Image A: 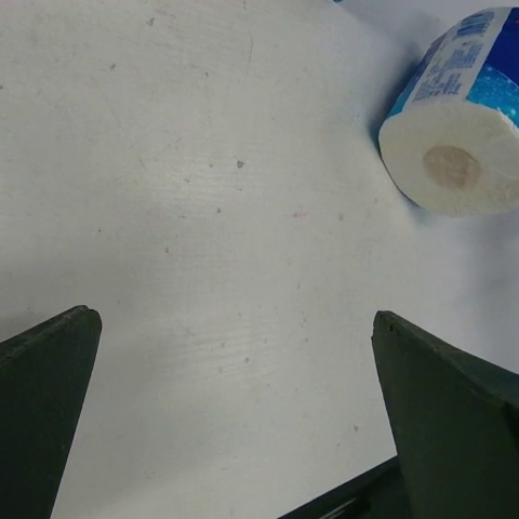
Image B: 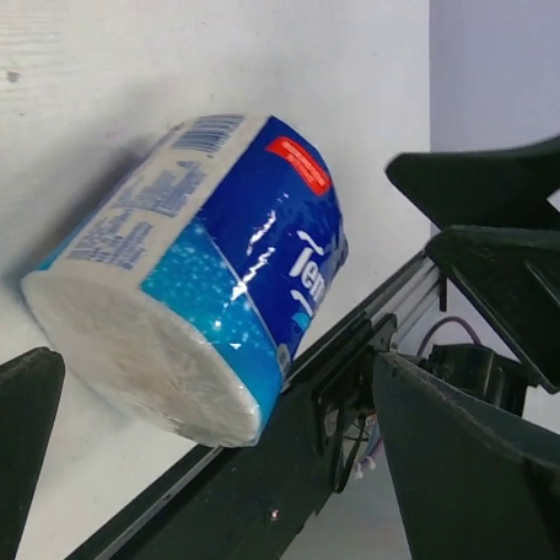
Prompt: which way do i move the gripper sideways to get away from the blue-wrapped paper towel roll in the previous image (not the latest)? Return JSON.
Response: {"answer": "left"}

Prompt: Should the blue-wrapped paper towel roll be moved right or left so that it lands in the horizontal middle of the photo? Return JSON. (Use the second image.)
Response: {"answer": "right"}

